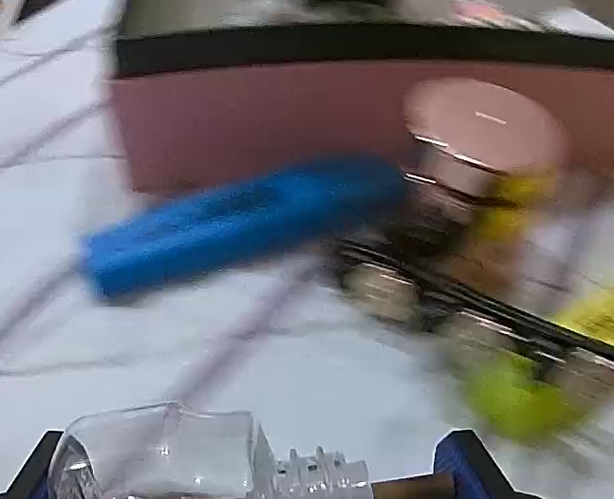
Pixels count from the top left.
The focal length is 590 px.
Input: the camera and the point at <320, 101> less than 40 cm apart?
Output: yes
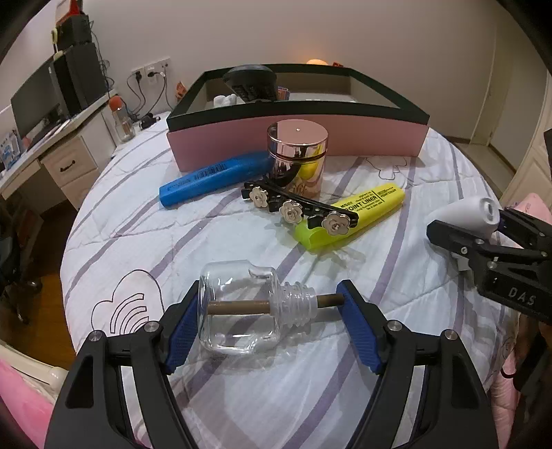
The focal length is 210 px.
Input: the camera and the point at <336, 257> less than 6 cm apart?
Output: no
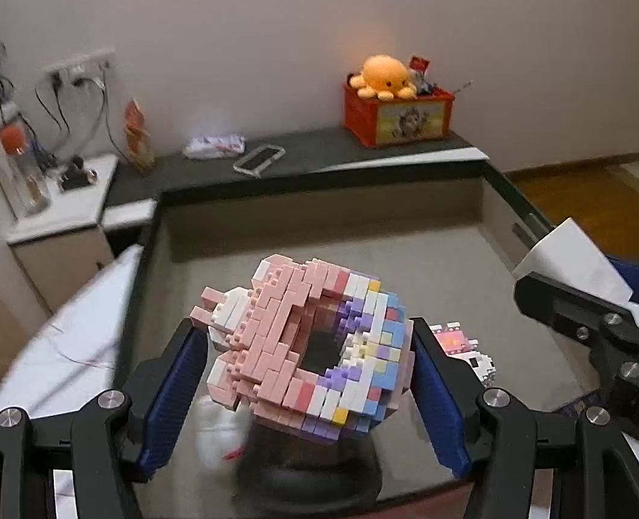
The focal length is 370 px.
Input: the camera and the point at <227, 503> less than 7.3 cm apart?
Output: no
